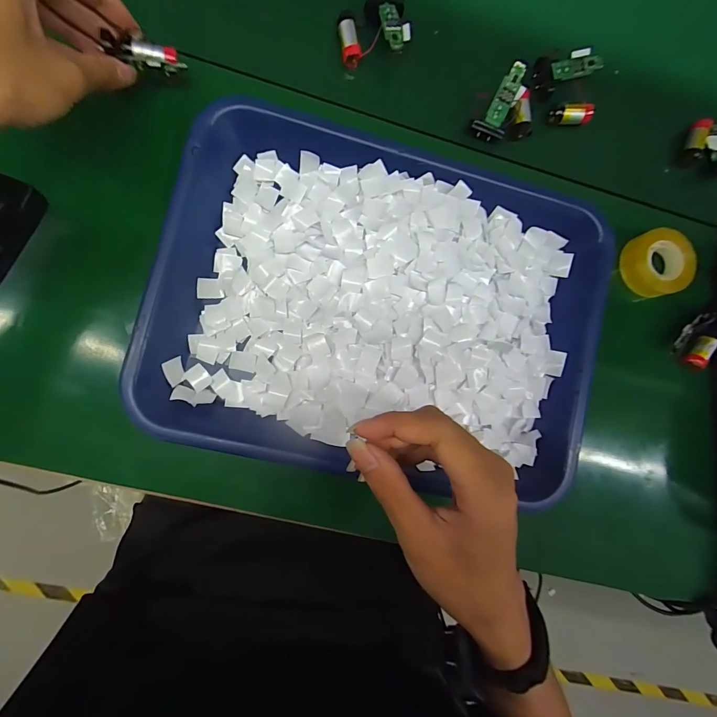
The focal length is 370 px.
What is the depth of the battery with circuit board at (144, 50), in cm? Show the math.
Opposite edges: (100, 38), (187, 69)
Real span ≈ 6.6 cm
Apparent span = √((187 - 100)² + (69 - 38)²) = 92 px
Depth = focal length · real span / apparent span = 370 · 6.6 / 92 = 26.5 cm
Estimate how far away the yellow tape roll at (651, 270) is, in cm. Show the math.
Opposite edges: (618, 263), (697, 263)
Real span ≈ 7.1 cm
Apparent span = 697 - 618 = 79 px
Depth = focal length · real span / apparent span = 370 · 7.1 / 79 = 33.3 cm
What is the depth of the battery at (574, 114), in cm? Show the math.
Opposite edges: (548, 114), (594, 114)
Real span ≈ 4.1 cm
Apparent span = 594 - 548 = 46 px
Depth = focal length · real span / apparent span = 370 · 4.1 / 46 = 33.0 cm
